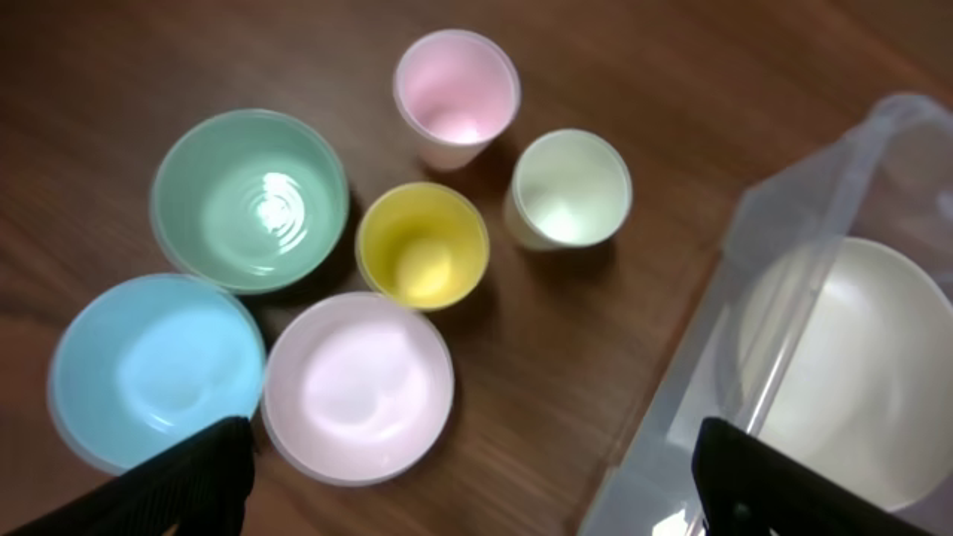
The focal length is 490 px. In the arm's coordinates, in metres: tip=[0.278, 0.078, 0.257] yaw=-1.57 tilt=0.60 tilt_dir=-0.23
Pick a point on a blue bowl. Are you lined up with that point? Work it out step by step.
Blue bowl: pixel (157, 371)
Where the gripper would land if it went straight down: (418, 360)
Offset right in the picture ≈ -0.181 m
Offset up in the picture ≈ -0.009 m
Picture right, in the arm's axes = (cos(yaw), sin(yaw)) = (cos(-1.57), sin(-1.57)) = (0.001, -1.000)
Picture up, in the arm's axes = (-sin(yaw), cos(yaw)) = (1.000, 0.001)
Move = offset right · picture right + offset up · picture up = -0.181 · (0.001, -1.000) + (-0.009) · (1.000, 0.001) = (-0.009, 0.181) m
Target = tip + move = (0.278, 0.078) + (-0.009, 0.181) = (0.269, 0.259) m
Length of the move = √((-0.009)² + 0.181²) = 0.181 m
Lined up (within 0.02 m)? 0.181 ≥ 0.02, so no
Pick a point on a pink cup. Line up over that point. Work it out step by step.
Pink cup: pixel (454, 76)
Where the gripper would land if it went straight down: (418, 360)
Offset right in the picture ≈ 0.019 m
Offset up in the picture ≈ 0.205 m
Picture right, in the arm's axes = (cos(yaw), sin(yaw)) = (cos(-1.57), sin(-1.57)) = (0.001, -1.000)
Picture up, in the arm's axes = (-sin(yaw), cos(yaw)) = (1.000, 0.001)
Move = offset right · picture right + offset up · picture up = 0.019 · (0.001, -1.000) + 0.205 · (1.000, 0.001) = (0.205, -0.019) m
Target = tip + move = (0.278, 0.078) + (0.205, -0.019) = (0.483, 0.059) m
Length of the move = √(0.205² + (-0.019)²) = 0.206 m
Lined up already (within 0.02 m)? 0.206 ≥ 0.02, so no
